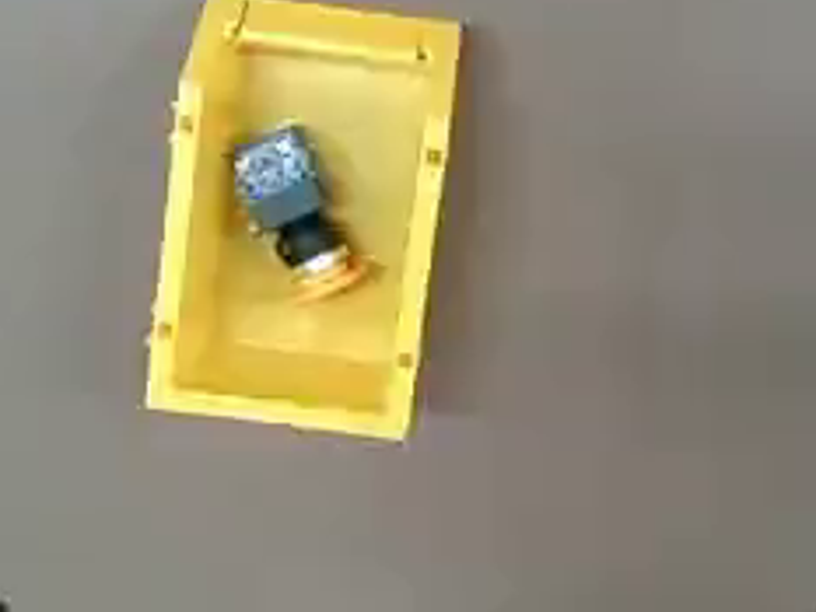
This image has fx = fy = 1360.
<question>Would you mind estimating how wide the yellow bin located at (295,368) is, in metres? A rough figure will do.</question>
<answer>0.12</answer>
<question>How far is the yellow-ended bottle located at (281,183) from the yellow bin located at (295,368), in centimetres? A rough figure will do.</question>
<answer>9</answer>
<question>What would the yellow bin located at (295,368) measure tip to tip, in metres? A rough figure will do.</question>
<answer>0.18</answer>
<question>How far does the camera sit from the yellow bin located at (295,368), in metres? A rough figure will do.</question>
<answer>0.63</answer>
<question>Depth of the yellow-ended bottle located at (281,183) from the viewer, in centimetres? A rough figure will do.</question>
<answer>61</answer>
